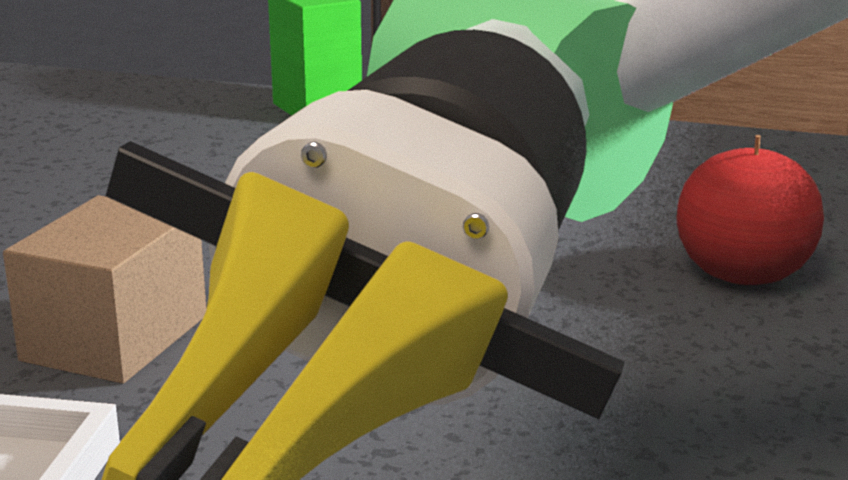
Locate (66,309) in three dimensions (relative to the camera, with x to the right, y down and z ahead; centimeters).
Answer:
(-16.4, 3.2, 58.6)

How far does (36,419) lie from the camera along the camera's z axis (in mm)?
538

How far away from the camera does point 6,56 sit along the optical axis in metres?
3.858

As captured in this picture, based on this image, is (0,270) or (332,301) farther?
(0,270)

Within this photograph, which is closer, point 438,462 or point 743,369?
point 438,462

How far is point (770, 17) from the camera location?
384 mm

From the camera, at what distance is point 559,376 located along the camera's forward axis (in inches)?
9.51

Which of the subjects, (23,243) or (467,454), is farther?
(23,243)

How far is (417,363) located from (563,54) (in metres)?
0.171

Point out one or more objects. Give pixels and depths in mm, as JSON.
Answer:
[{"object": "box", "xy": [103, 290], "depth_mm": 574}]

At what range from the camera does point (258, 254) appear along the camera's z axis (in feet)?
0.719

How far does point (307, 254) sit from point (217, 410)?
38 mm

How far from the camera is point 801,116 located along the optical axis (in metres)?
1.830

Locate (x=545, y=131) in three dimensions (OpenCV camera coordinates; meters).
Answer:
(0.028, -0.025, 0.293)

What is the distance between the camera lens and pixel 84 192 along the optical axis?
81.4 cm

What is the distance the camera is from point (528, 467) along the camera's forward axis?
1.736ft

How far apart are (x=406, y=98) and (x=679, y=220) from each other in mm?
432

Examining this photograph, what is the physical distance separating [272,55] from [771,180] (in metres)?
0.441
